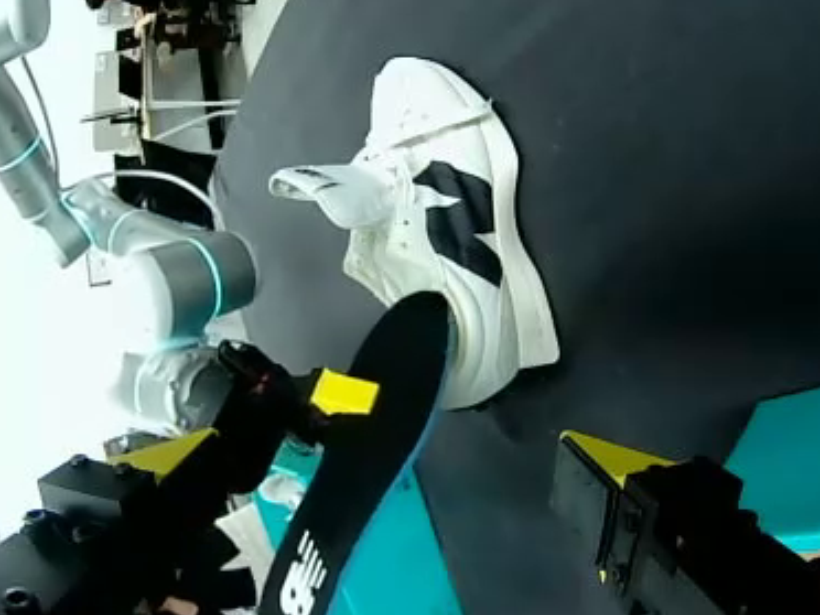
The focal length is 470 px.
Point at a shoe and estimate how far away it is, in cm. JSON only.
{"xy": [426, 197], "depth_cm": 32.3}
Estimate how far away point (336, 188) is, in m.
0.29
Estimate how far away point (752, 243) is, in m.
0.20
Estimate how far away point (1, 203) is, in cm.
251.0
